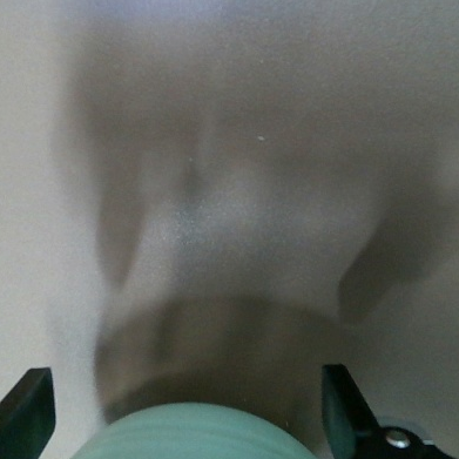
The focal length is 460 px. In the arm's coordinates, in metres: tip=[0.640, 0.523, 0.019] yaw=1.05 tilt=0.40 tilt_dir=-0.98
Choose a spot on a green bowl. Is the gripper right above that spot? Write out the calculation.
Green bowl: at (171, 444)
Where the gripper would land: (201, 334)
Error right in the image ≈ -0.001 m
Error up in the image ≈ -0.009 m
Image right, in the arm's axes = (cos(yaw), sin(yaw)) = (cos(1.05), sin(1.05)) = (0.498, 0.867)
Image up, in the arm's axes = (-sin(yaw), cos(yaw)) = (-0.867, 0.498)
Move = error right · image right + error up · image up = -0.001 · (0.498, 0.867) + (-0.009) · (-0.867, 0.498) = (0.007, -0.005) m
Target = tip + move = (0.640, 0.523) + (0.007, -0.005) = (0.647, 0.518) m
Length of the move = √(0.007² + (-0.005)²) = 0.009 m
Lined up (within 0.02 m)? 0.009 < 0.02, so yes
